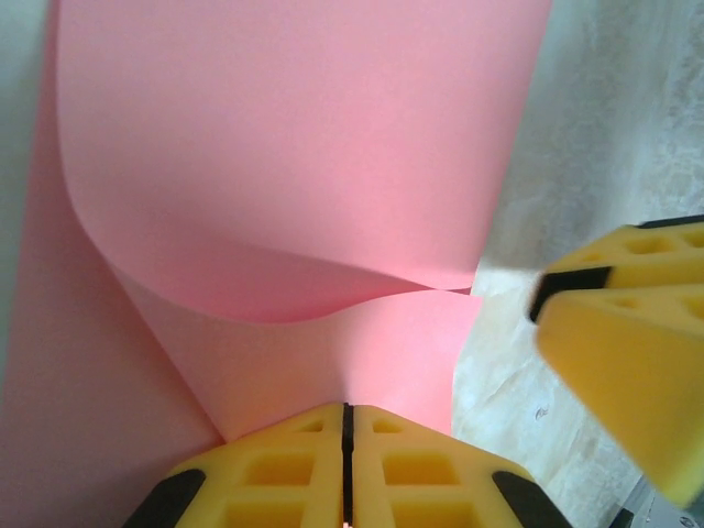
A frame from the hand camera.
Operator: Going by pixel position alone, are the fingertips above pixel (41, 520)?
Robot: yes
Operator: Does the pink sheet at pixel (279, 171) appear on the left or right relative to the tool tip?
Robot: left
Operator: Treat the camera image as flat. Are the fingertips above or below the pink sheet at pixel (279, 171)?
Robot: below
